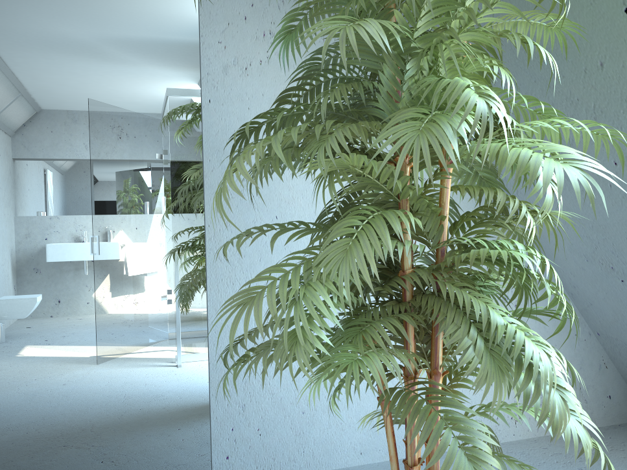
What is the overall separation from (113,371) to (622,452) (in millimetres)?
2215

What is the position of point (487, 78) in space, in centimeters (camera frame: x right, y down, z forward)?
(47, -43, 156)

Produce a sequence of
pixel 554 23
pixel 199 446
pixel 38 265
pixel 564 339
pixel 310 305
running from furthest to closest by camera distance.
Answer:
pixel 564 339 > pixel 199 446 > pixel 38 265 > pixel 554 23 > pixel 310 305

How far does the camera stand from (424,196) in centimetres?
144

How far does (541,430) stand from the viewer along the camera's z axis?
9.02 ft

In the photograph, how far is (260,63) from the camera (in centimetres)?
233

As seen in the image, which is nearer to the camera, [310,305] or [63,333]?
[310,305]

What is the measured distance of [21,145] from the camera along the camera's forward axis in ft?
6.87

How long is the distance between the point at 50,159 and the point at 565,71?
1.83 meters

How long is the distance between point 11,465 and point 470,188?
1893 mm

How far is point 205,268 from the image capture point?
7.51 ft

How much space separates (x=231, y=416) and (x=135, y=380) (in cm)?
40

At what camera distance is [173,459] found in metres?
2.26

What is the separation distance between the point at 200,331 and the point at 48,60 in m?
1.16

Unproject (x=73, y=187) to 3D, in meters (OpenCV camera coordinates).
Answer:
(-0.89, -0.18, 2.15)

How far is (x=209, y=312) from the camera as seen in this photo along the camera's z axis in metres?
2.28

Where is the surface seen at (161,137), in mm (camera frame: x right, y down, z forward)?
(-589, -376, 2235)

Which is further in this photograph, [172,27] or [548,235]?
[172,27]

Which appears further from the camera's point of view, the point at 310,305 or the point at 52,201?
the point at 52,201

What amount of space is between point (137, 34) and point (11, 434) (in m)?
1.55

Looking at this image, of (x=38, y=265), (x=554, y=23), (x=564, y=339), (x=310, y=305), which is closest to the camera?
(x=310, y=305)

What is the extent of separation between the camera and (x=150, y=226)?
223 centimetres

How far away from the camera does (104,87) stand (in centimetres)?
217
